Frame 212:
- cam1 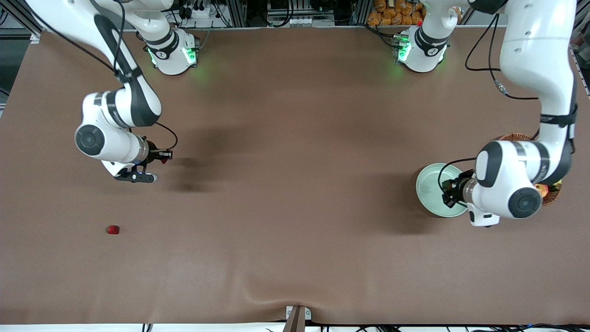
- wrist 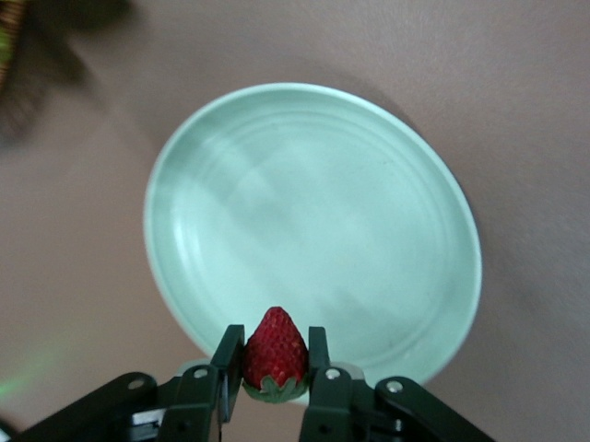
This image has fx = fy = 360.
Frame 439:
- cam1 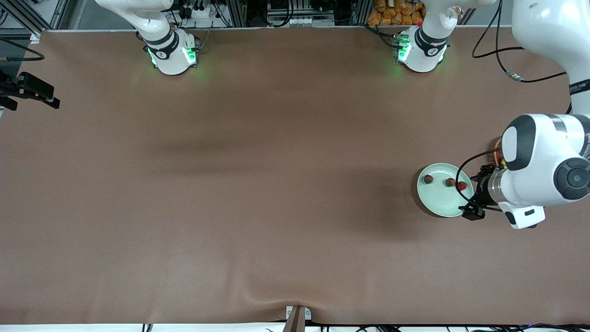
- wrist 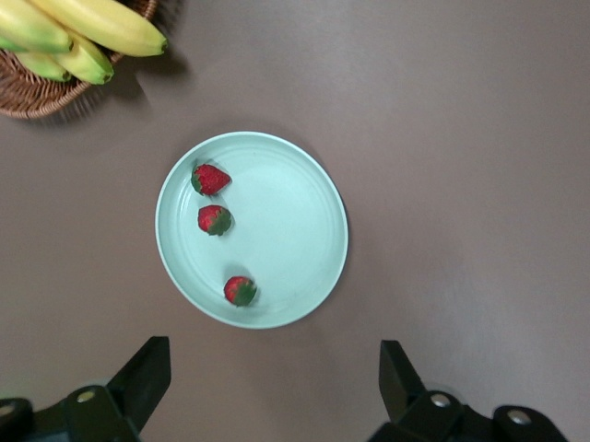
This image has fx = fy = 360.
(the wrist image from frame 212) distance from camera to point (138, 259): 28.2 cm.
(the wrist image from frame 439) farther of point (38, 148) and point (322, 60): Point (38, 148).
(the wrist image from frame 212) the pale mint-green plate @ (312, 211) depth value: 21.4 cm.
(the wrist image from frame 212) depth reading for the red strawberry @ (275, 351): 13.7 cm.
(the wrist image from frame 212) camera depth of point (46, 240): 31.3 cm.
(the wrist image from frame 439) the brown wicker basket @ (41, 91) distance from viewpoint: 38.2 cm.
